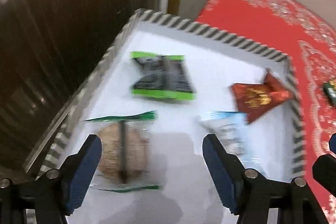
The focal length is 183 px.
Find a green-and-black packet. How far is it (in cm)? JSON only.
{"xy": [162, 78], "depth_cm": 17.4}
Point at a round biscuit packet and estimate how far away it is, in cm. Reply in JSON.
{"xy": [121, 152], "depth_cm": 13.9}
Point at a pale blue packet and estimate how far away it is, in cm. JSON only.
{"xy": [229, 132], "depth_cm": 15.3}
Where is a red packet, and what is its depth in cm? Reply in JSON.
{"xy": [257, 97], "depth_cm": 17.5}
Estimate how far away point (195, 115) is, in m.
0.187
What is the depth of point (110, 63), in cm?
19.2
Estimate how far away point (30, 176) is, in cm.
33.1
